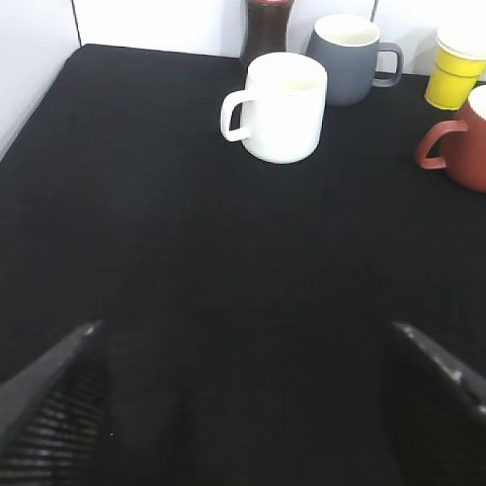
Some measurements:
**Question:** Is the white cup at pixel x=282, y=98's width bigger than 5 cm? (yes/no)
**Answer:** yes

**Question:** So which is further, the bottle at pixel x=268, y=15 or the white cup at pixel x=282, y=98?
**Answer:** Farther: the bottle

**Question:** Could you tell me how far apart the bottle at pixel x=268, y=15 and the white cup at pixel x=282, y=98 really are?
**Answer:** Straight line: 15.9 cm.

